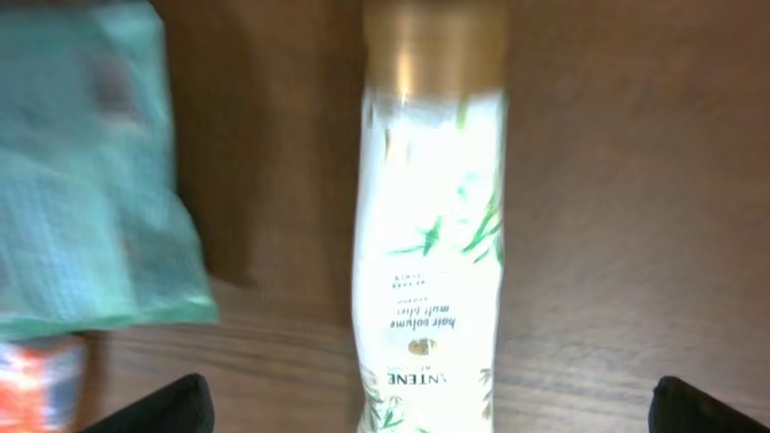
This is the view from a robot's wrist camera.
The teal packet is positioned to the gripper's left.
Looking down the gripper's axis, the fingertips are behind the teal packet by 6 cm.
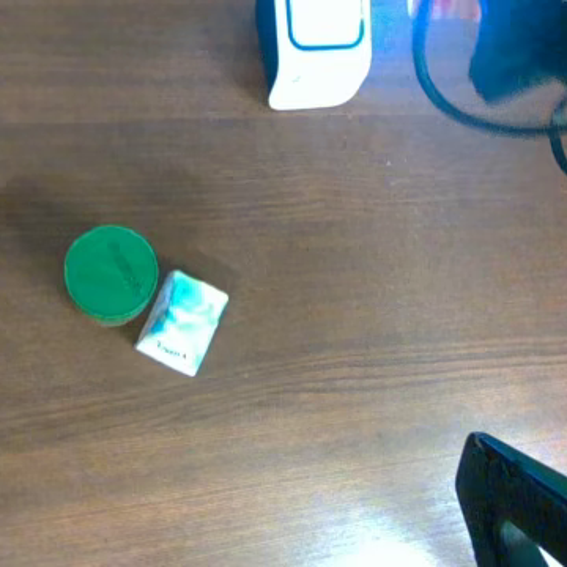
The green lid is positioned to the gripper's left.
Looking down the gripper's axis, the fingertips are behind the green lid by 26 cm.
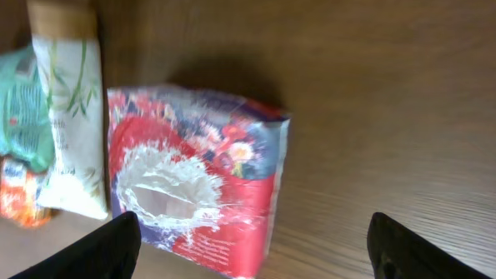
The thin green bag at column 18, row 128 is positioned to the gripper's left.
Looking down the gripper's axis, the fingertips are behind the thin green bag by 15 cm.
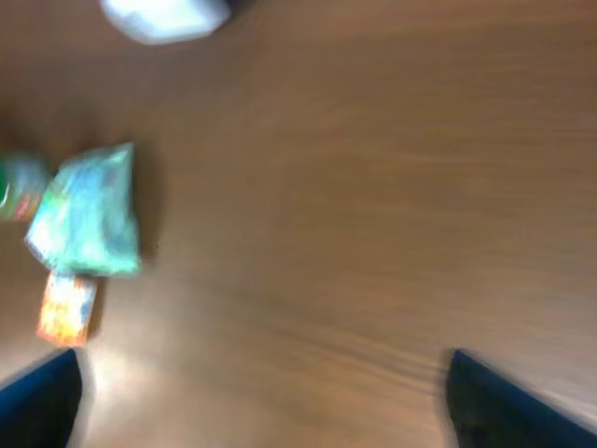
The teal packet is positioned to the gripper's left.
Looking down the gripper's axis, the fingertips are behind the teal packet by 28 cm.
